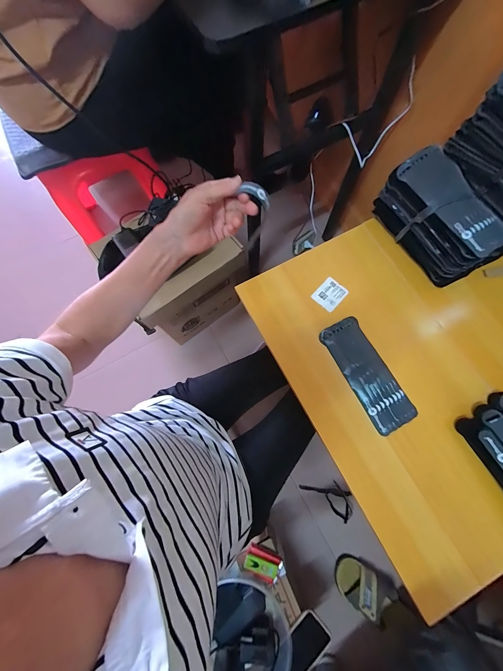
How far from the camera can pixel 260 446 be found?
0.544 meters

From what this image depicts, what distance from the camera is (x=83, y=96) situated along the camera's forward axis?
52.8 cm

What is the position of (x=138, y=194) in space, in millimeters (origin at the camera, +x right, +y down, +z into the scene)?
(-516, -648, 1210)

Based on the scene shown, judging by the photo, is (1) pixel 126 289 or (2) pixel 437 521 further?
(2) pixel 437 521

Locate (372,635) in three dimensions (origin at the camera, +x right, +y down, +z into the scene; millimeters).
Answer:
(332, 825, 726)

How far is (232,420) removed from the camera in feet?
1.946

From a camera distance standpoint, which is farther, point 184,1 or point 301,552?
point 301,552

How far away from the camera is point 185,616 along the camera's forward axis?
0.703ft

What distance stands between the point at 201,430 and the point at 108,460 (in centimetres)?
23.0

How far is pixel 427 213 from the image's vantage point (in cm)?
44.0

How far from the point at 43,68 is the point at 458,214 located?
0.759m

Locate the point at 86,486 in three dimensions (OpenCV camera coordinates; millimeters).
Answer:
(-114, 105, 183)

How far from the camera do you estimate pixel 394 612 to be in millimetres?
748

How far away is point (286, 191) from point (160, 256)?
0.956 metres

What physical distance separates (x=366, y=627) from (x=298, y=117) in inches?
61.48

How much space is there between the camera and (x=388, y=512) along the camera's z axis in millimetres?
487

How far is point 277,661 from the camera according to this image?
0.567 metres

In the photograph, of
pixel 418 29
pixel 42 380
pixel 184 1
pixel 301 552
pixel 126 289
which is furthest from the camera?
pixel 301 552

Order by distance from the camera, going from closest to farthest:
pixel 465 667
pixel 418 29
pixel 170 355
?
pixel 418 29, pixel 465 667, pixel 170 355

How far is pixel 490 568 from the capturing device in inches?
15.34

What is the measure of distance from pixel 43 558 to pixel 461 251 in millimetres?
590

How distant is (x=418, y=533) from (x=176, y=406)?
467mm

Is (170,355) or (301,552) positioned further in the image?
(170,355)
